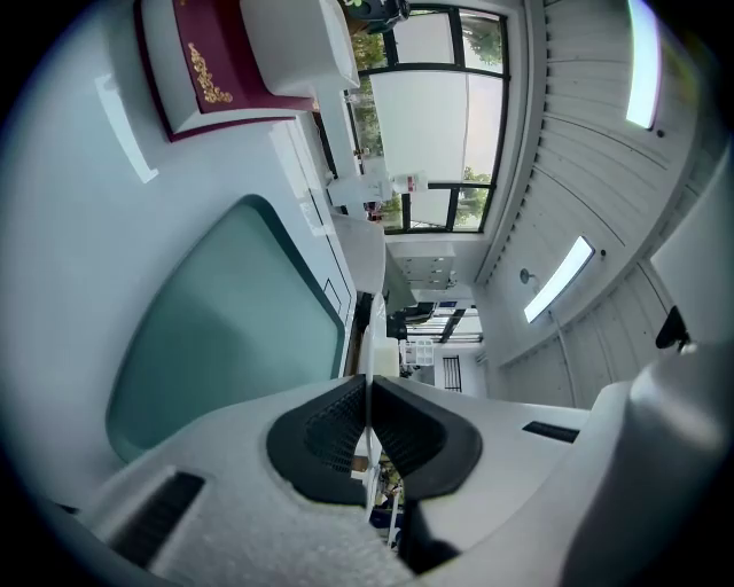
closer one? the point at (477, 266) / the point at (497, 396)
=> The point at (497, 396).
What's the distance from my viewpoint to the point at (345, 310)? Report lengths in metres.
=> About 0.46 m.
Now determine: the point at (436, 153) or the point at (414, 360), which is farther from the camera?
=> The point at (414, 360).
